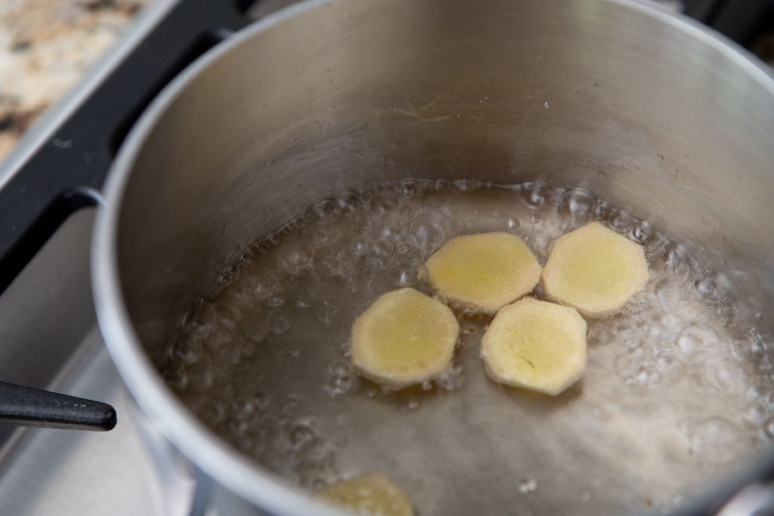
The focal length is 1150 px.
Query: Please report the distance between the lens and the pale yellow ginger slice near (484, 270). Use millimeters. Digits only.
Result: 276
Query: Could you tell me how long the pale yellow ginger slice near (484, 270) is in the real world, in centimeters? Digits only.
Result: 2.7
